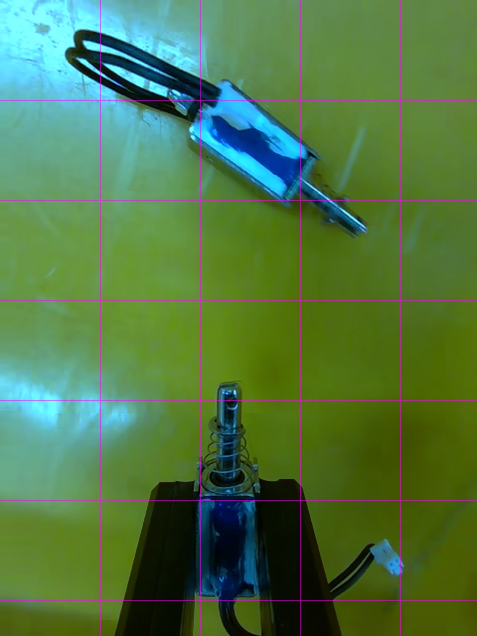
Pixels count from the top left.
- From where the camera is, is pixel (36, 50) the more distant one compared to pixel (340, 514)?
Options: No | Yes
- No
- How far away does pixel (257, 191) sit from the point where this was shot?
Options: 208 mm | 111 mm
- 111 mm
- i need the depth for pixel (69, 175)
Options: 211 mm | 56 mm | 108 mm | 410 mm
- 108 mm
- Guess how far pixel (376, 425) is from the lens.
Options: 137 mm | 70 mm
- 137 mm
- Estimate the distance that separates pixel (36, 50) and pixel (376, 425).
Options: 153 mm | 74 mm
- 153 mm
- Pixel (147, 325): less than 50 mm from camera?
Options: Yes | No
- No
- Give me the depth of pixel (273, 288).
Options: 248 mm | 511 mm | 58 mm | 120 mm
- 120 mm
